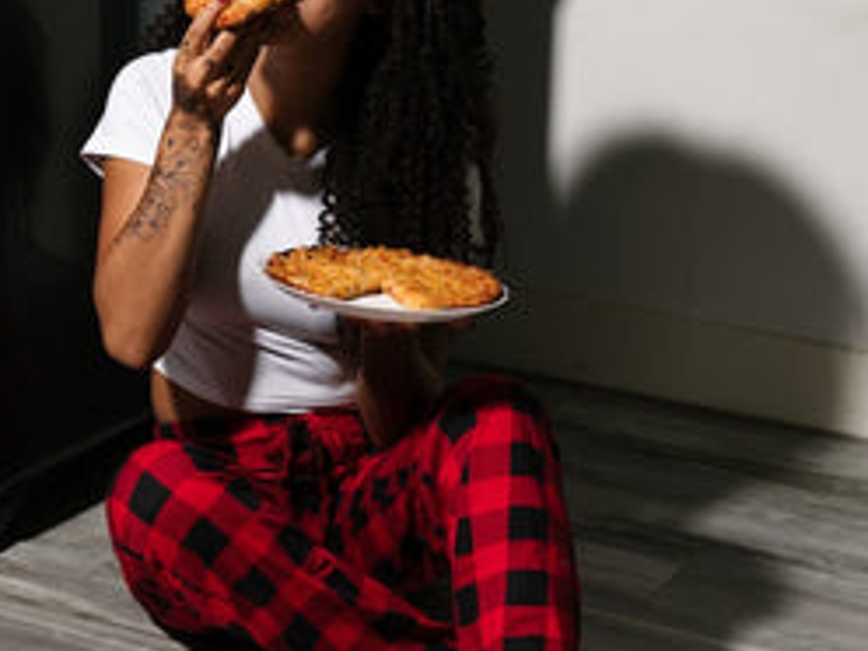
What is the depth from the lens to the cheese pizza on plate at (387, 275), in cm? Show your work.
Opposite edges: (265, 273), (499, 281)
True size across the line of sight ≈ 19.7 cm
Apparent size = √((499 - 265)² + (281 - 273)²) = 234 px
Focal length ≈ 2150 px
Depth = focal length · true size / apparent size = 2150 · 19.7 / 234 = 181.0 cm
